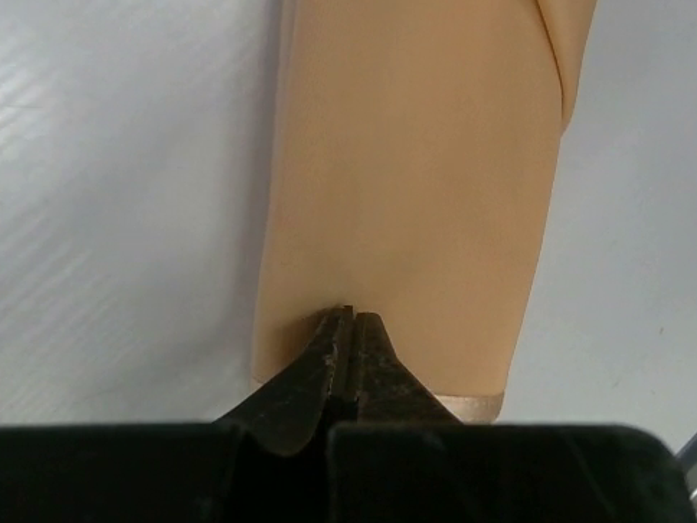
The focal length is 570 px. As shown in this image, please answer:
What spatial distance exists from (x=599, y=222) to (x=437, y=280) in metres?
0.078

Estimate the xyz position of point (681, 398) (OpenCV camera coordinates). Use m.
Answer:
(0.158, 0.065, 0.257)

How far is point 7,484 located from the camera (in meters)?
0.033

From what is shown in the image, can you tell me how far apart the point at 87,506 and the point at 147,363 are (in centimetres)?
12.5

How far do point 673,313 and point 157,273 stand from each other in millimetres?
208

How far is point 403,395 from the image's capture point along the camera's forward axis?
8.7 centimetres

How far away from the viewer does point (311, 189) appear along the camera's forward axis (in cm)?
14.4

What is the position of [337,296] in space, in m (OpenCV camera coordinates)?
(-0.003, 0.009, 0.153)

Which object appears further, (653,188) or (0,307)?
(653,188)

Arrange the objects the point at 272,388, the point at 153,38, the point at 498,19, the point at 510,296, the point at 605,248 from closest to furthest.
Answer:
the point at 272,388 < the point at 153,38 < the point at 498,19 < the point at 510,296 < the point at 605,248

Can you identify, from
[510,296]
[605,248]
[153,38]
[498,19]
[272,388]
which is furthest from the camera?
[605,248]

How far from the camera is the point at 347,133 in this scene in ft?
0.470

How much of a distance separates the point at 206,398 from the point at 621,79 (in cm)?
16.5

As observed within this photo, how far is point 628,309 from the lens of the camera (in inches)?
8.68

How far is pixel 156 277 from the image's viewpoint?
144mm

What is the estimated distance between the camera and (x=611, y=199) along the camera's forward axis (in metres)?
0.198

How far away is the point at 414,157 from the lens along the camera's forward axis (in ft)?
0.496

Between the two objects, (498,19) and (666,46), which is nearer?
(498,19)

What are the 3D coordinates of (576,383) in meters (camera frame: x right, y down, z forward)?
(0.092, 0.049, 0.222)

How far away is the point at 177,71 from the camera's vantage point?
0.130 metres

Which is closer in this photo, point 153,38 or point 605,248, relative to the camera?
point 153,38

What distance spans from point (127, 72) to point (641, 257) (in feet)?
0.622

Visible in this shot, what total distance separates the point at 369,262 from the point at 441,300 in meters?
0.027
